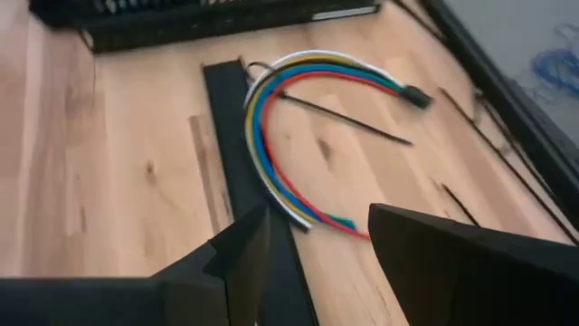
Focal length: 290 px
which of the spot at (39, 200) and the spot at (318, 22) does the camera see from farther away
The spot at (318, 22) is the farther one.
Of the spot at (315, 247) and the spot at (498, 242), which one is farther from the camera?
That would be the spot at (315, 247).
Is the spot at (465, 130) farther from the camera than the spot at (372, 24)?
no
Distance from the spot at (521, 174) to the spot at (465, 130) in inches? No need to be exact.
Estimated: 3 in.
